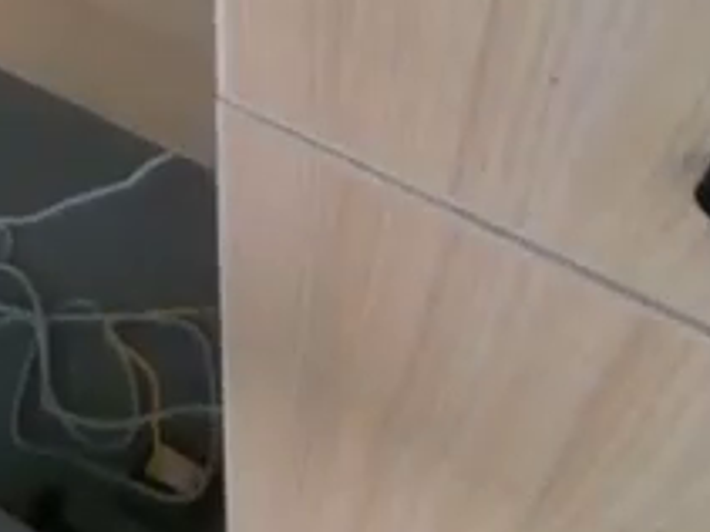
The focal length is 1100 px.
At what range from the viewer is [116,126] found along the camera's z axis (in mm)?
1336

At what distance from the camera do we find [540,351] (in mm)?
411

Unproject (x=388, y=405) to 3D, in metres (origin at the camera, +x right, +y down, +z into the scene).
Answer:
(0.013, 0.062, 0.501)

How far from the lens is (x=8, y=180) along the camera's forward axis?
1307 mm

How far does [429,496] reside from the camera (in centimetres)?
54.7

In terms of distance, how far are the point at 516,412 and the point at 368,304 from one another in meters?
0.073

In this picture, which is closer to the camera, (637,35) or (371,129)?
(637,35)

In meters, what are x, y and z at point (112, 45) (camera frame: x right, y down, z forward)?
(-0.283, -0.256, 1.241)

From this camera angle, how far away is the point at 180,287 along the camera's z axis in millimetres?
1231

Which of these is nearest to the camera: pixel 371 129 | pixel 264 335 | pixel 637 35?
pixel 637 35

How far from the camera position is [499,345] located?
0.421 m

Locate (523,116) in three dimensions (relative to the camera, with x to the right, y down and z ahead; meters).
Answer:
(0.048, -0.044, 0.330)

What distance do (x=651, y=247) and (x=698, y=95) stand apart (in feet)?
0.220

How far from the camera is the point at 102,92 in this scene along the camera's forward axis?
130.9cm

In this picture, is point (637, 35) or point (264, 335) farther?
point (264, 335)

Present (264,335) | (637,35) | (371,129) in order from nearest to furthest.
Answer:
(637,35)
(371,129)
(264,335)

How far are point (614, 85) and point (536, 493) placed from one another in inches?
9.35

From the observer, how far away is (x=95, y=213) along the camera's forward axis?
1278 mm

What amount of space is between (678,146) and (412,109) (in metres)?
0.083

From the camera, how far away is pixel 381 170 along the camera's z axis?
1.265 feet

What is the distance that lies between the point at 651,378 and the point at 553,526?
13.9 centimetres

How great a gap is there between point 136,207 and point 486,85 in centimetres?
100.0
